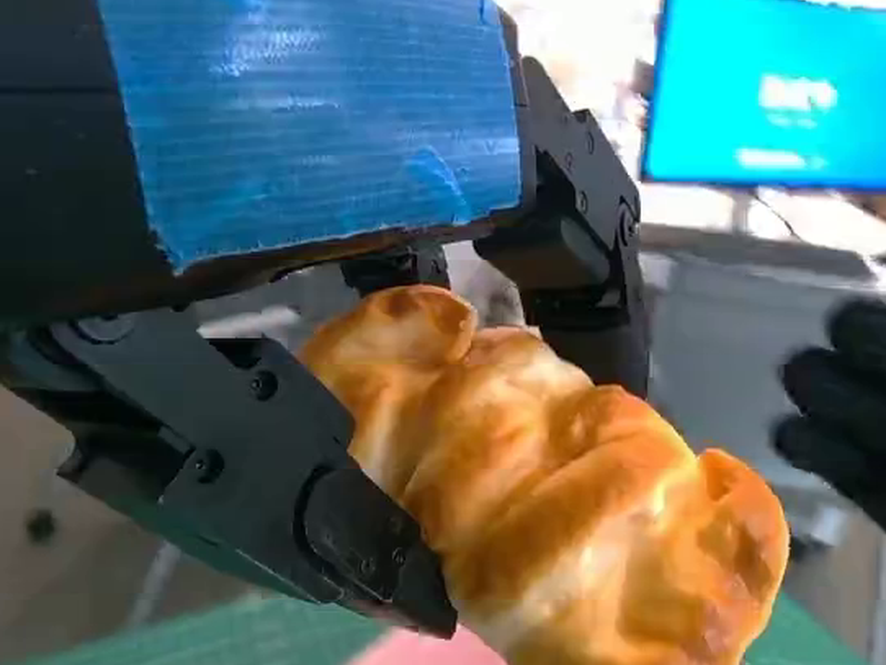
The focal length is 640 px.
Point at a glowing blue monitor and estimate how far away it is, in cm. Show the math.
Position in the image: (782, 90)
Opposite edges: (785, 187), (806, 2)
Size in pixels = √((806 − 785)² + (187 − 2)²) = 186 px
True size ≈ 31.8 cm
Distance from the camera = focal length × true size ÷ size in pixels = 640 × 31.8 ÷ 186 = 109.4 cm
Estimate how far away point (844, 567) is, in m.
1.299
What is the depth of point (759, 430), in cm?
105.0
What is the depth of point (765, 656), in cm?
39.4
